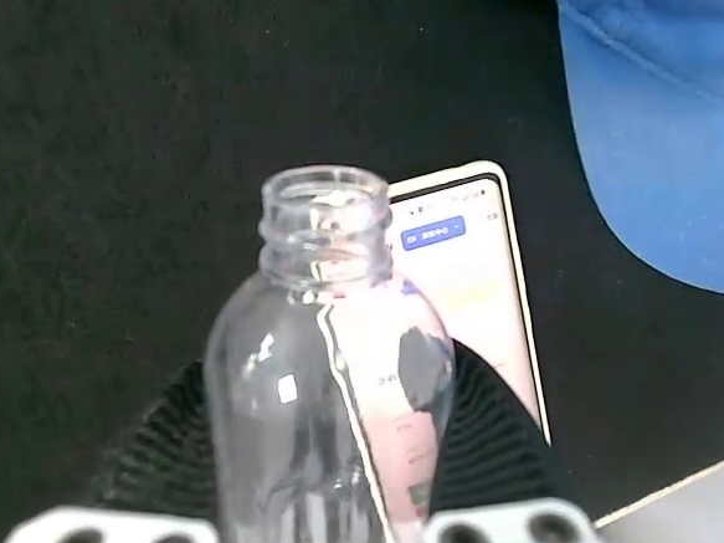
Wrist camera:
I'm trying to tell which is farther from the camera, the spot at pixel 314,389 or the spot at pixel 508,219.
Answer:
Of the spot at pixel 314,389 and the spot at pixel 508,219, the one with the larger depth is the spot at pixel 508,219.
What's the distance from my viewpoint to the spot at pixel 391,155?
Answer:
In this image, the depth of the spot at pixel 391,155 is roughly 0.196 m.
the depth at the spot at pixel 534,92?
Answer:
The spot at pixel 534,92 sits 0.198 m from the camera.
What distance is the spot at pixel 518,264 from the camera at?
Answer:
In camera coordinates, the spot at pixel 518,264 has a depth of 0.211 m.
Camera distance of the spot at pixel 498,63?
Answer:
The spot at pixel 498,63 has a depth from the camera of 0.194 m.
